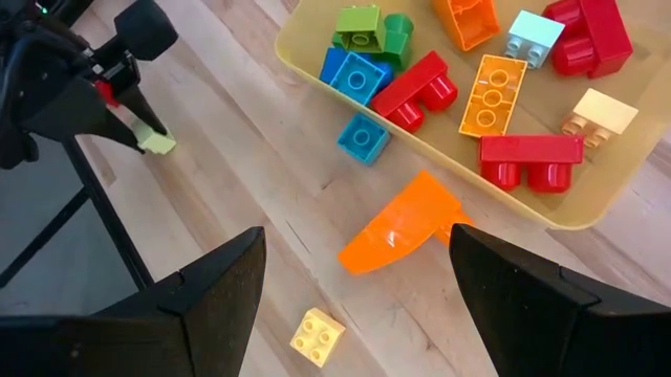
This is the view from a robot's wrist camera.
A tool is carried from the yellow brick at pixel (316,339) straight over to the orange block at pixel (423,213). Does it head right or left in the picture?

Right.

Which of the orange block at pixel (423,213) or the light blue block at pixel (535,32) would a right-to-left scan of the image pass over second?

The orange block.

